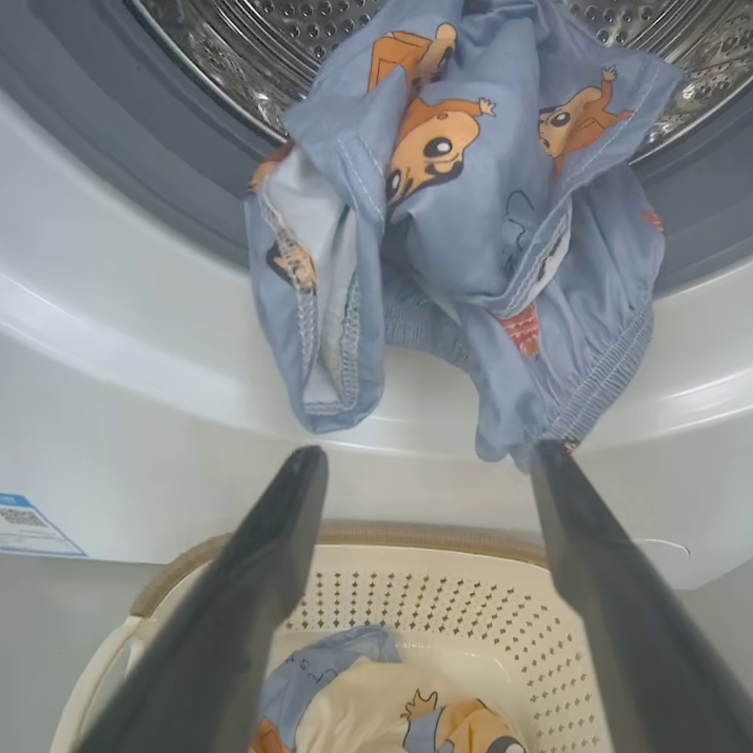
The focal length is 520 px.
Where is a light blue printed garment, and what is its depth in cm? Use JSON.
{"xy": [455, 233], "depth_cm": 14.3}
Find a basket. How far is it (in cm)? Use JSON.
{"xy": [446, 586], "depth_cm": 36.2}
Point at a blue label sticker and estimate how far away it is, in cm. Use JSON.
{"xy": [1, 517], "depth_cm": 32.7}
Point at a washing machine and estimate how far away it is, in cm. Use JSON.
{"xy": [19, 143], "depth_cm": 16.1}
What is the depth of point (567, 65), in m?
0.20
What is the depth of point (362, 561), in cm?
34.1
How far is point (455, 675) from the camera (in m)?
0.40
